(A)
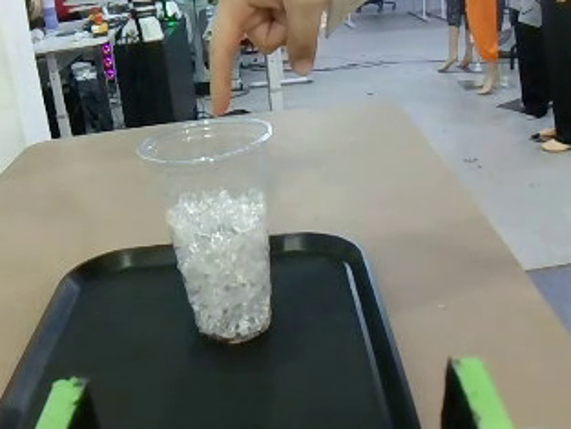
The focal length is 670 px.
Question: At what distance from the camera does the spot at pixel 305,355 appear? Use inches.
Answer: Approx. 17.1 inches.

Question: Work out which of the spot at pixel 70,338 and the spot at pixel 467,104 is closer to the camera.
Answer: The spot at pixel 70,338.

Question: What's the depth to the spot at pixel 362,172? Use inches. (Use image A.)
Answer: Approx. 28.3 inches.

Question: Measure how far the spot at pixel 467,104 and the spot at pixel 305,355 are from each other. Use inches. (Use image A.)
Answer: Approx. 156.6 inches.

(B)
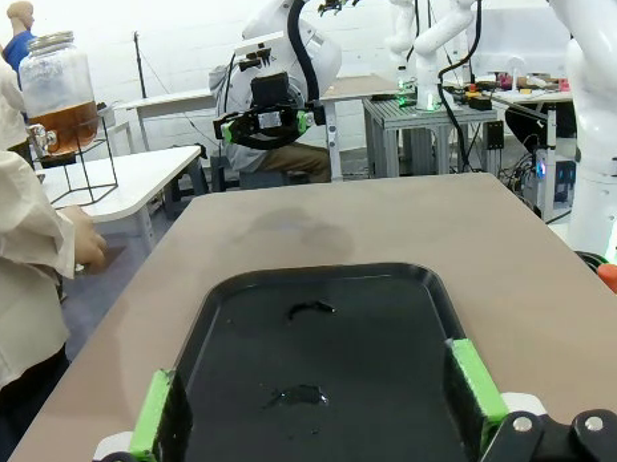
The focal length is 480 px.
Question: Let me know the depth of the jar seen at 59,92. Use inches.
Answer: Approx. 34.5 inches.

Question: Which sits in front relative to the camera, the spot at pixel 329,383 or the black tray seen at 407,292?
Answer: The spot at pixel 329,383.

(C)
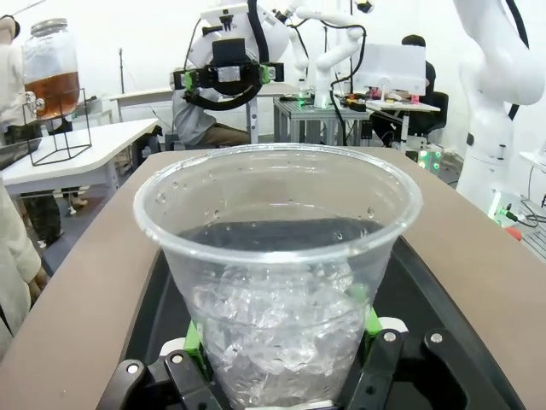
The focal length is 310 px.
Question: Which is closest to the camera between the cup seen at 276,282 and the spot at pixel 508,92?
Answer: The cup seen at 276,282.

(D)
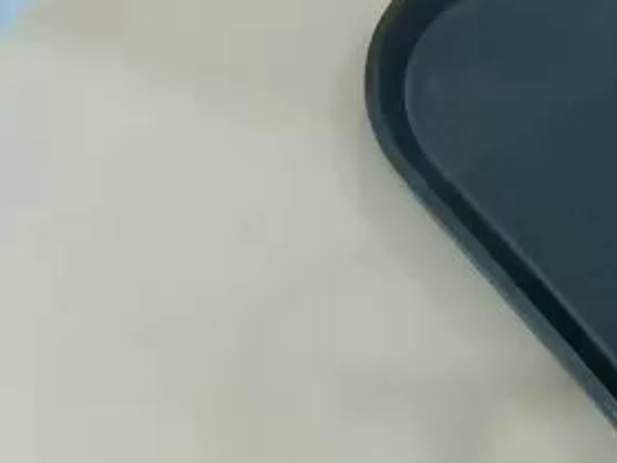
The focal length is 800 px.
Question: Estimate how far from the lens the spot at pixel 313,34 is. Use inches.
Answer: Approx. 13.0 inches.

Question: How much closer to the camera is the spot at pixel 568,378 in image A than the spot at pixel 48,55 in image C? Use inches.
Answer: 5.5 inches.

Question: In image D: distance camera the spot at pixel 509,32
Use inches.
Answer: Approx. 12.3 inches.

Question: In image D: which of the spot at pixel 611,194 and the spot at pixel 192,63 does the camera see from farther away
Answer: The spot at pixel 192,63.

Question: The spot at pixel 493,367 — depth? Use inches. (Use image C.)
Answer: Approx. 6.7 inches.

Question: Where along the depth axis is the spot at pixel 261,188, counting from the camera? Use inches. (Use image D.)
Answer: Approx. 12.5 inches.

